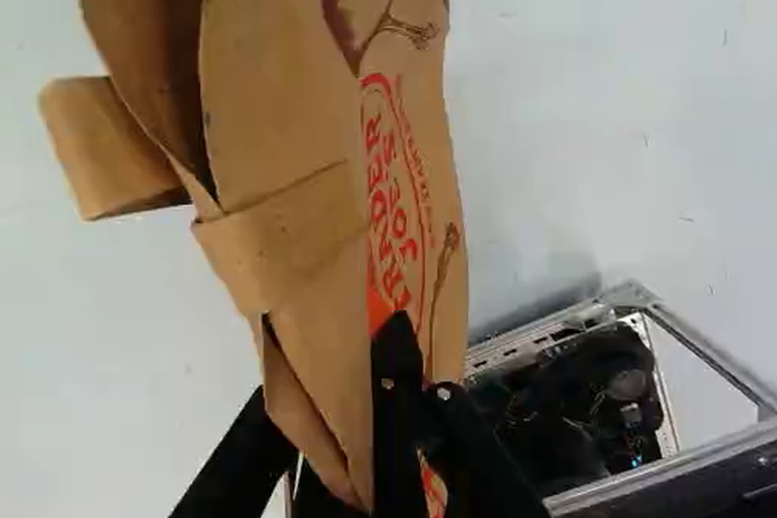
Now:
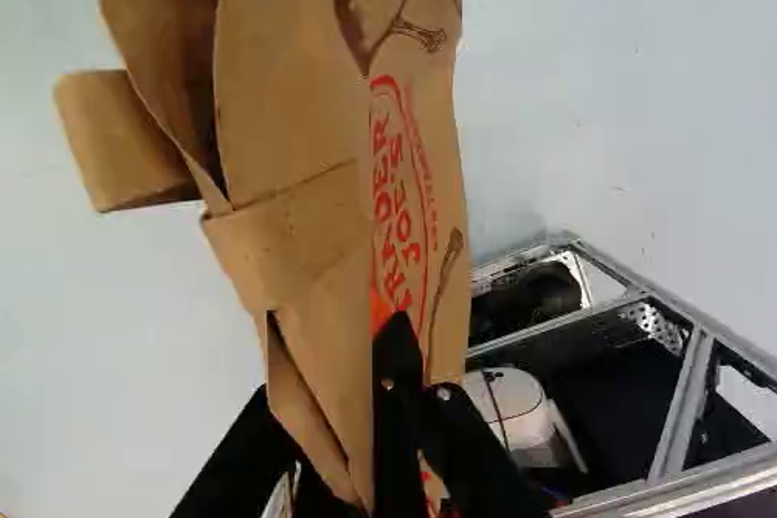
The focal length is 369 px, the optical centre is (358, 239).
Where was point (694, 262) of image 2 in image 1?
[768, 300]
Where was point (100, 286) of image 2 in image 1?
[34, 370]
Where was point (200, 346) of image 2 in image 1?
[171, 430]
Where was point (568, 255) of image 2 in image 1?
[637, 317]
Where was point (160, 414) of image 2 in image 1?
[133, 502]
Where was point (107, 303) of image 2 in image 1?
[47, 389]
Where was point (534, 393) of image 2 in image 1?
out of view
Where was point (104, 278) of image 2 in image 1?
[38, 361]
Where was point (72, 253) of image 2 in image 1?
out of view
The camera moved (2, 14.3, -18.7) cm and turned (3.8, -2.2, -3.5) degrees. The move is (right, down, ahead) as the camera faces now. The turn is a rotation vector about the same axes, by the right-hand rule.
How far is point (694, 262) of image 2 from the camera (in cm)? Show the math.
Same point in image 1: (768, 300)
Lens distortion: too large to triangulate
Depth by eye ≈ 78.2 cm
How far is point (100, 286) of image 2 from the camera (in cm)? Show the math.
Same point in image 1: (34, 370)
Lens distortion: small
Without the rotation = (34, 370) rotated by (-3.8, 2.2, 3.5) degrees = (43, 374)
Disparity in y = 374 − 286 = 88 px
Pixels from centre = 374 − 239 = 135 px
Depth = (focal length × move down − pixels from centre × move ahead) ÷ disparity = (369 × 14.3 − 135 × (-18.7)) ÷ 88 = (5276.7 − (-2524.5)) ÷ 88 = 7801.2 ÷ 88 = 88.6 cm
